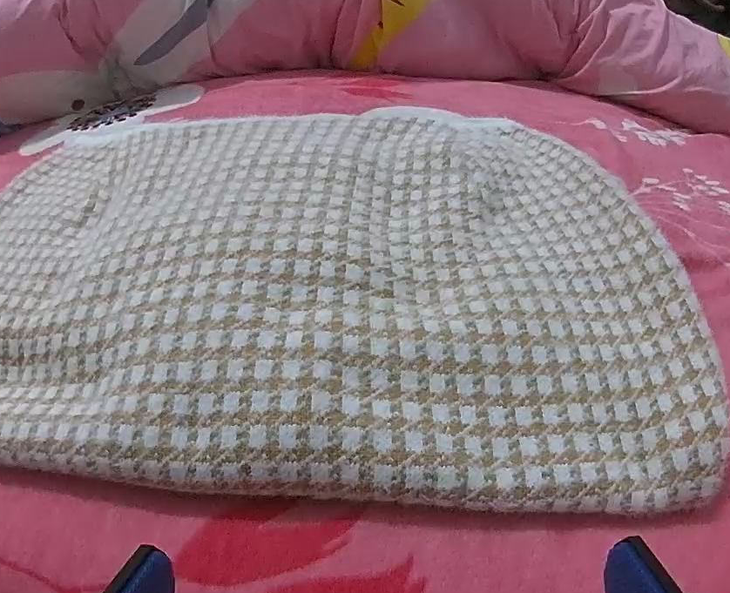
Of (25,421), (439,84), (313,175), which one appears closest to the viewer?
(25,421)

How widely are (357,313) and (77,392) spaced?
13.4cm

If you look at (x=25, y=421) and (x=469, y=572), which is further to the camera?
(x=25, y=421)

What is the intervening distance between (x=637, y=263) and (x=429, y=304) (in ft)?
0.370

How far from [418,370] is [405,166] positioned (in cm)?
15.0

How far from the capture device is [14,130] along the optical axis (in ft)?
2.142

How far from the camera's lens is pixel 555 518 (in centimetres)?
18.7

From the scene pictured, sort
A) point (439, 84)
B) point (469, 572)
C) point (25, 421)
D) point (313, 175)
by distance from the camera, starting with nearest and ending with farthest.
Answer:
1. point (469, 572)
2. point (25, 421)
3. point (313, 175)
4. point (439, 84)

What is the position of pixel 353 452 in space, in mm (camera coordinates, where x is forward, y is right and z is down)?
(189, -4, 56)

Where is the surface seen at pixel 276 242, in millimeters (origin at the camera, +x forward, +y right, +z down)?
(249, -41, -26)

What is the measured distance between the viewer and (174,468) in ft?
0.631

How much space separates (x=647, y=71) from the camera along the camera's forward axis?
555 millimetres

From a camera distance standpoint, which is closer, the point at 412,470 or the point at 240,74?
the point at 412,470

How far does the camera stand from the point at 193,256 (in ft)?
0.814

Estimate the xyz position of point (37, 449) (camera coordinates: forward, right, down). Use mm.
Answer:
(196, -144, 60)

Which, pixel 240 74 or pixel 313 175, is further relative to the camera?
pixel 240 74

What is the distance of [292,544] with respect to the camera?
0.187 m

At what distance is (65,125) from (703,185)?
0.756 metres

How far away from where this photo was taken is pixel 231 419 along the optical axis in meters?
0.197

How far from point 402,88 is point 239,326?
1.565 ft

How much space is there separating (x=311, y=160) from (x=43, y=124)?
581mm

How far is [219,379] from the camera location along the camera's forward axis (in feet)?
0.674

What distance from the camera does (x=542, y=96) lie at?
602 mm
